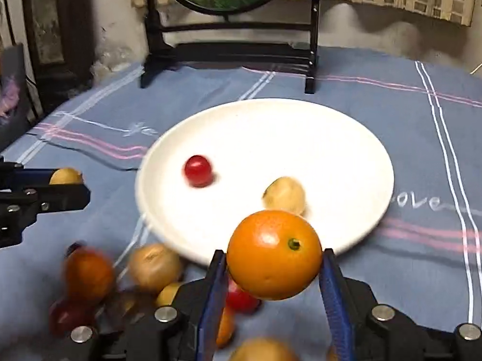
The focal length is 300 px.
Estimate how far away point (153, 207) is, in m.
0.258
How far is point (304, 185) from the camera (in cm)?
30.1
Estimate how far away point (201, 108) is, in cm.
43.9
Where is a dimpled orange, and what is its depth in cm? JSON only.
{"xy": [274, 254], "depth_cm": 10.0}
